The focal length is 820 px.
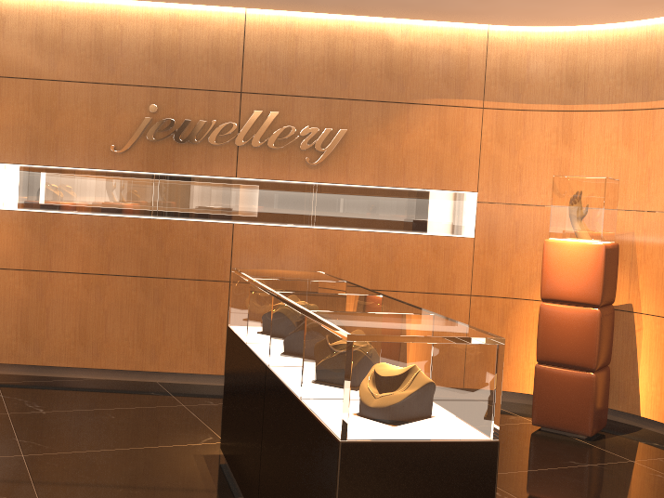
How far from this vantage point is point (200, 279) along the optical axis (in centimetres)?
720

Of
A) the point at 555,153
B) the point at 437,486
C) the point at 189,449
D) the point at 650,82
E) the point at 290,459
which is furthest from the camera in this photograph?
the point at 555,153

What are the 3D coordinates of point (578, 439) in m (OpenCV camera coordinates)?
(1.86, 1.44, 6.42)

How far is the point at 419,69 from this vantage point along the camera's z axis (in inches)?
286

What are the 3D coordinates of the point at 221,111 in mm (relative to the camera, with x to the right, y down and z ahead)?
(-967, -1199, 7129)

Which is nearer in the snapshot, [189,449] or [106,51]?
[189,449]

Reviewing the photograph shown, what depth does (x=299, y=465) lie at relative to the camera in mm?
3388

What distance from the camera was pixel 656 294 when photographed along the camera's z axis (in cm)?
680

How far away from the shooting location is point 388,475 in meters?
2.95

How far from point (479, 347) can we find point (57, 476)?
9.49 ft

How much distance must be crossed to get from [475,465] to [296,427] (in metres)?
0.79

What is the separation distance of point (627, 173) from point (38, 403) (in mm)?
5101

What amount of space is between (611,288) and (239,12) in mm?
3830

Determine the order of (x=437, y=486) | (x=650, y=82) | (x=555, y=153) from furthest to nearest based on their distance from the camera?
(x=555, y=153) > (x=650, y=82) > (x=437, y=486)

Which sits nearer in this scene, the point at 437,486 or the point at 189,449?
the point at 437,486

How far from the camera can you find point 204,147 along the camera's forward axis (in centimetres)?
714

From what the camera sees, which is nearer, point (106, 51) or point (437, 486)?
point (437, 486)

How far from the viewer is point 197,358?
7.24 metres

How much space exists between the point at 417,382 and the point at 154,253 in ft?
15.1

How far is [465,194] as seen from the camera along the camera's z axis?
291 inches

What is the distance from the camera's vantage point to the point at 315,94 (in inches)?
283

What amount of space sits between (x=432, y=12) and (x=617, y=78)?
5.43ft

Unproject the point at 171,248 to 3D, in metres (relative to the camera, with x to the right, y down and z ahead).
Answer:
(-1.41, 0.00, 7.16)
